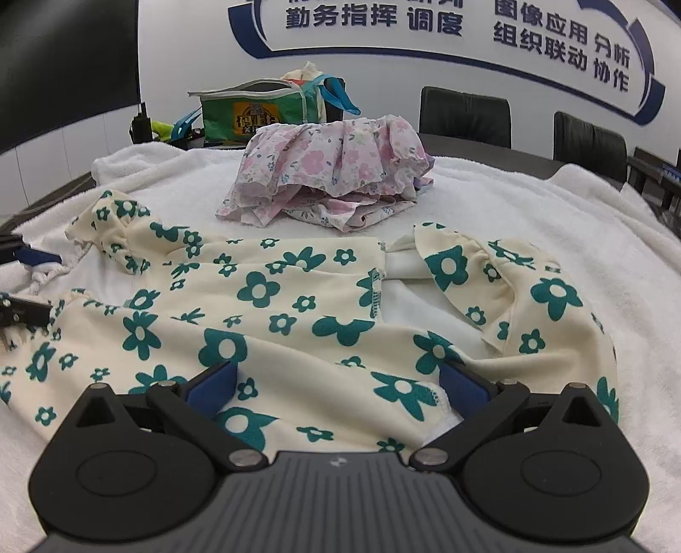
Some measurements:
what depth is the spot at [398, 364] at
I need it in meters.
0.150m

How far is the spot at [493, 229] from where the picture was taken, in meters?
0.302m

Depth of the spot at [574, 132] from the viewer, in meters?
1.071m

